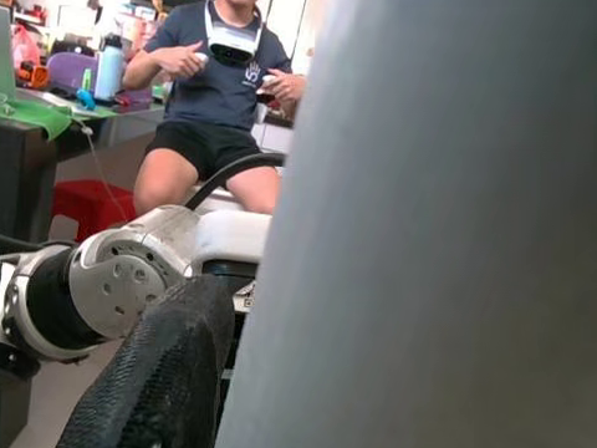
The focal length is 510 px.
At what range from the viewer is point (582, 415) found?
0.050 meters

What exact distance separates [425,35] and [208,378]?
5.9 centimetres

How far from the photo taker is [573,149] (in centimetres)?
4.0

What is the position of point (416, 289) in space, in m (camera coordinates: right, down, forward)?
(0.010, 0.006, 0.045)

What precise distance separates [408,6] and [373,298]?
0.021m

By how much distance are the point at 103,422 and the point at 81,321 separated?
24.6 cm

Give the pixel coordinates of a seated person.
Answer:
(219, 88)

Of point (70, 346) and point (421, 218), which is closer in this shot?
point (421, 218)

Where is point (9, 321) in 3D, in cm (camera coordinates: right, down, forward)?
(-16.8, 5.7, 28.4)

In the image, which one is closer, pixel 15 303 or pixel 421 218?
pixel 421 218

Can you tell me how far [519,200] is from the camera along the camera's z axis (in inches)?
1.62

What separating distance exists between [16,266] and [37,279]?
0.027 m

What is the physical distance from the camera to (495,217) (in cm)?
4.2

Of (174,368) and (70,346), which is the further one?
(70,346)

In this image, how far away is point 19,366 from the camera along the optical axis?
290mm

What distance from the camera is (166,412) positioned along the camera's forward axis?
0.064 m

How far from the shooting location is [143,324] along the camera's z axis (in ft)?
0.243

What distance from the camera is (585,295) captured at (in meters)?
0.045
